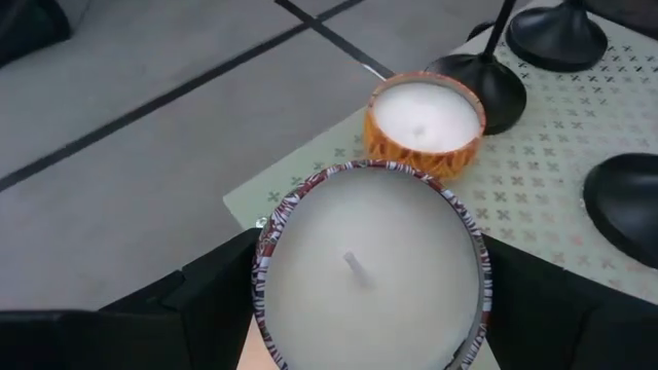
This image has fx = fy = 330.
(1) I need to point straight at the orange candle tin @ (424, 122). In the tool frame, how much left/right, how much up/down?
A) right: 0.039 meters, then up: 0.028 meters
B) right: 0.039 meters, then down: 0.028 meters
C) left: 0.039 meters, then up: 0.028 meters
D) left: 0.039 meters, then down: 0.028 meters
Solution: A
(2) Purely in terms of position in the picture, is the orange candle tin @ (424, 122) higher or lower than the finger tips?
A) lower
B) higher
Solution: B
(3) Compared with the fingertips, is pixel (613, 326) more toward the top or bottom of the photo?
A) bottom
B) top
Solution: A
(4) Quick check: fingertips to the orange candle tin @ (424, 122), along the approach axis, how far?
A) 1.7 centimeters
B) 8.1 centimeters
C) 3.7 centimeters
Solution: B
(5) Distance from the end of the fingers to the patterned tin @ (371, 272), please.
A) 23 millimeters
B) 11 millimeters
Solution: A
